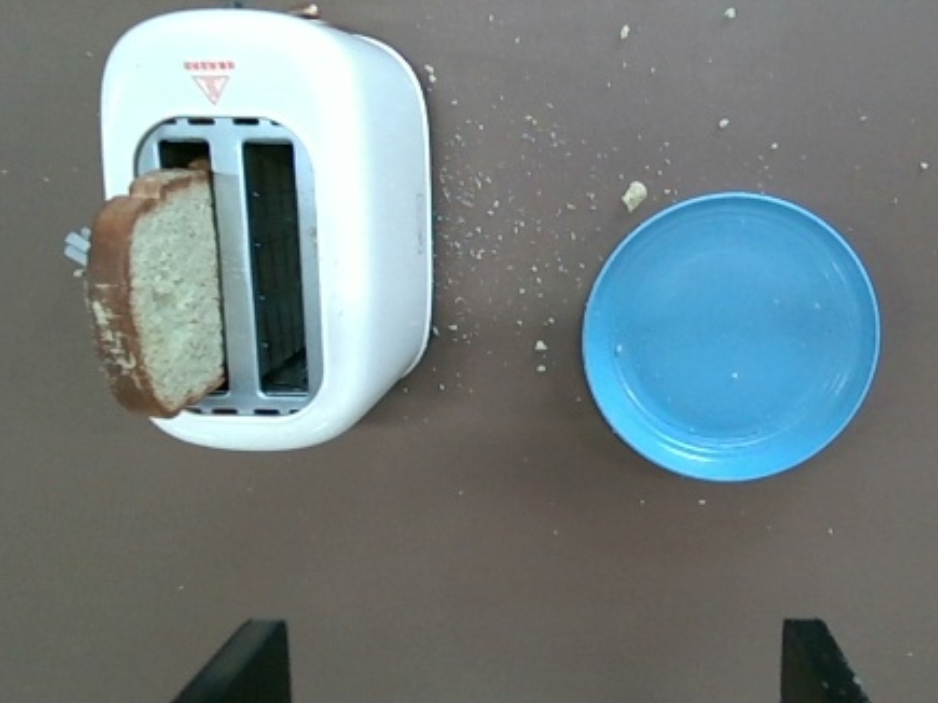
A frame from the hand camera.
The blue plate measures eight inches across.
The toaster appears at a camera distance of sixteen inches.
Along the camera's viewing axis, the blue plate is twenty-two inches out.
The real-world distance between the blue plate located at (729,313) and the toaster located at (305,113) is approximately twelve inches.
